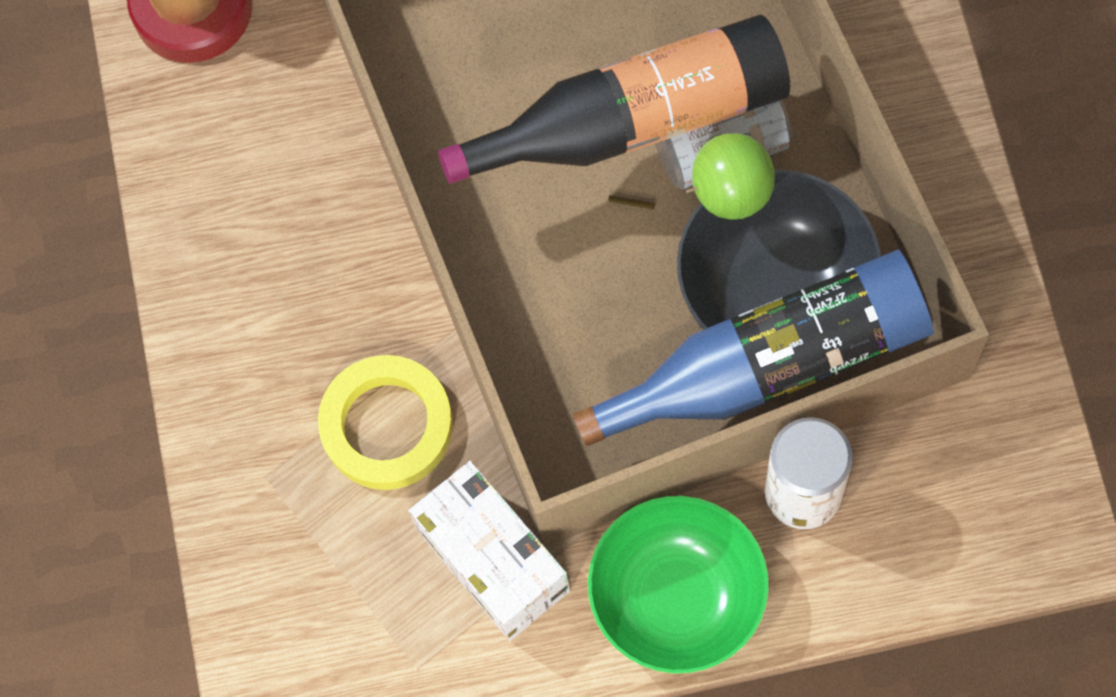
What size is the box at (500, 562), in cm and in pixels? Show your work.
True span ≈ 13.7 cm
Endpoints: (437, 487), (542, 612)
Span in the image = sqrt((542 - 437)^2 + (612 - 487)^2) = 163 px
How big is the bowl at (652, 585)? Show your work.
True span ≈ 15.0 cm
Endpoints: (588, 585), (767, 585)
Span in the image = 767 - 588 = 179 px
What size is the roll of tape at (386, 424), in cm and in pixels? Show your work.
True span ≈ 11.9 cm
Endpoints: (360, 360), (410, 483)
Span in the image = sqrt((410 - 360)^2 + (483 - 360)^2) = 133 px
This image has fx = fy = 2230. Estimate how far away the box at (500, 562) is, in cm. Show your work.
Distance = focal length * true span / span in the image = 2230 * 13.7 / 163 = 187.4 cm
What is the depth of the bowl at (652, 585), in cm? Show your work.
Distance = focal length * true span / span in the image = 2230 * 15.0 / 179 = 186.9 cm
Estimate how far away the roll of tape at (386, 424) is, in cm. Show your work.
Distance = focal length * true span / span in the image = 2230 * 11.9 / 133 = 199.5 cm
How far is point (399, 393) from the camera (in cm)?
196.7
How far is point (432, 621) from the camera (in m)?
1.902
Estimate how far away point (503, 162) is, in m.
1.884
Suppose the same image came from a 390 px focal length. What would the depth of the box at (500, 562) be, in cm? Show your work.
Distance = focal length * true span / span in the image = 390 * 13.7 / 163 = 32.8 cm
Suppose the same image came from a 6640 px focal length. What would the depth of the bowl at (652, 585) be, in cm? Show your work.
Distance = focal length * true span / span in the image = 6640 * 15.0 / 179 = 556.4 cm
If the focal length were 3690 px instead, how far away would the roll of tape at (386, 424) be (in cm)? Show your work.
Distance = focal length * true span / span in the image = 3690 * 11.9 / 133 = 330.2 cm
